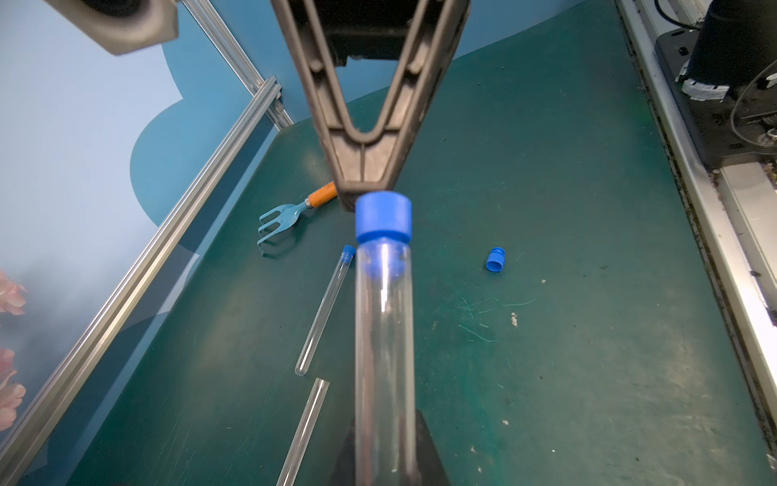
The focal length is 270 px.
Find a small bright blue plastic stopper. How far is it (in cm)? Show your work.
Position in the image: (383, 217)
Opposite edges: (355, 217), (412, 217)
Size in the image = 412 - 355 = 57 px
Physical size: about 1.5 cm
Distance from the camera = focal length * physical size / size in the image = 270 * 1.5 / 57 = 7.1 cm
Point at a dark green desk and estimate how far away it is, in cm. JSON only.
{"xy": [546, 379], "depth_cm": 20.4}
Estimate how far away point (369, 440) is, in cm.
6.5
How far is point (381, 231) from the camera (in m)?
0.070
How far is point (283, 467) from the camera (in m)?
0.253
